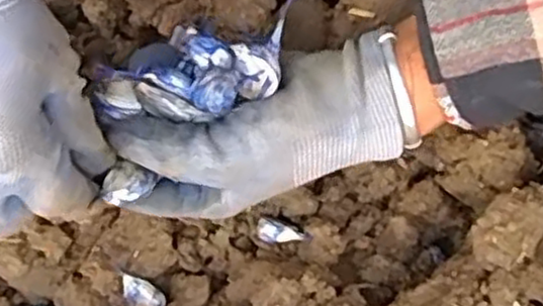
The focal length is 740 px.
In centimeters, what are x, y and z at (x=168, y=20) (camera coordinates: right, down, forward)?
(-5.7, -7.3, 41.1)

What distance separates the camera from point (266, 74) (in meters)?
0.316

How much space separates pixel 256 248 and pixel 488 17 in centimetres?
19.3

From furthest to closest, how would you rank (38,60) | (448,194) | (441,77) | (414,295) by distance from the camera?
(448,194)
(414,295)
(441,77)
(38,60)

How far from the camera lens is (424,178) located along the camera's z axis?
414 mm

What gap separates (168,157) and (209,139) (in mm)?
19

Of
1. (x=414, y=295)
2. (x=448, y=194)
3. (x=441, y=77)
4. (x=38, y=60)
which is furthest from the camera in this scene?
(x=448, y=194)

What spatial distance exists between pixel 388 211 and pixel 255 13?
0.133m

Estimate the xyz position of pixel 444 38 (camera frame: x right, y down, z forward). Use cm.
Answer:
(7.2, -4.7, 30.5)

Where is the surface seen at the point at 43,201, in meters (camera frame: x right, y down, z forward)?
(-0.086, 0.018, 0.282)

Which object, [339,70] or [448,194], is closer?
[339,70]

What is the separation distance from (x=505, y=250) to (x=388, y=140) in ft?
0.247

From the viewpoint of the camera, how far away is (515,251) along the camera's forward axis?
1.111 feet

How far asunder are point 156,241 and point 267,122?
141 millimetres

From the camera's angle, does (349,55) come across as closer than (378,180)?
Yes

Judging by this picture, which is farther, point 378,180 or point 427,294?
point 378,180

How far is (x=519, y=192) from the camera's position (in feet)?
1.146

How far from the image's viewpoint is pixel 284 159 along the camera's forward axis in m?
0.319

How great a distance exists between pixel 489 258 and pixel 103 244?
210mm

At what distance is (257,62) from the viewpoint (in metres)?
0.311

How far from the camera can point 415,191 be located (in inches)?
15.87

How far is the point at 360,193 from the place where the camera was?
41.8 centimetres

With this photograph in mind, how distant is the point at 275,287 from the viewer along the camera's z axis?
0.374 m
